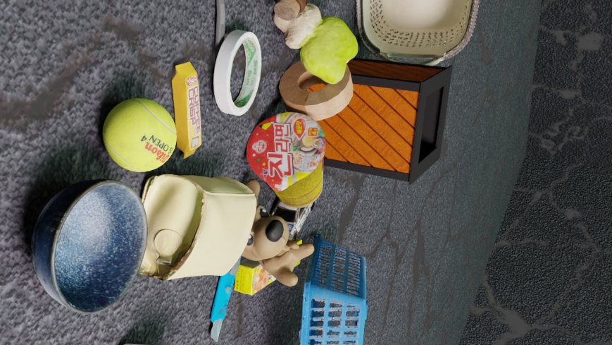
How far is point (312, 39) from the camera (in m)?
0.791
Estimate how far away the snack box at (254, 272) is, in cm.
92.0
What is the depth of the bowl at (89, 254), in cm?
54.6
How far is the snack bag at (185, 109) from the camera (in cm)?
67.5
